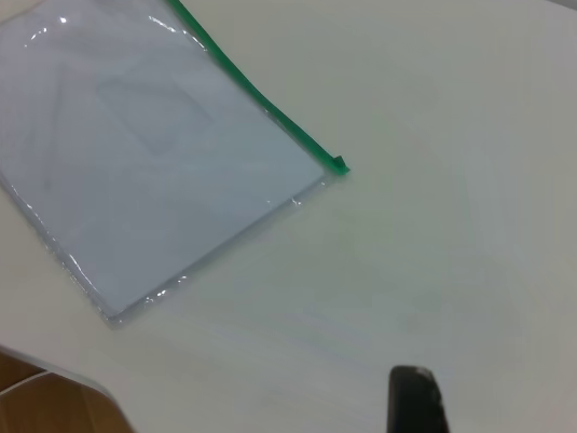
Question: At what distance from the camera does pixel (214, 11) appear in mm? Use a full sentence.
Answer: The estimated depth of pixel (214, 11) from the camera is 664 mm.

Question: Please compare pixel (466, 333) and pixel (150, 21) and say which is nearer to the camera. Use a full sentence.
Answer: Between pixel (466, 333) and pixel (150, 21), the lens is nearest to pixel (466, 333).

Question: Compare pixel (279, 368) with pixel (471, 3): which one is closer to the camera? Use a full sentence.
Answer: Of pixel (279, 368) and pixel (471, 3), the one in front from the camera's view is pixel (279, 368).

Question: please estimate depth for pixel (319, 396)
Report lengths in mm. Use a full sentence.
Answer: By my estimate, pixel (319, 396) is 469 mm from the camera.

Question: depth of pixel (290, 172)
Report lengths in mm. Use a full sentence.
Answer: From where the picture was taken, pixel (290, 172) is about 570 mm away.

Question: From pixel (319, 396), how far is pixel (279, 368) in mm? Use a full sentence.
Answer: Pixel (319, 396) and pixel (279, 368) are 35 mm apart.

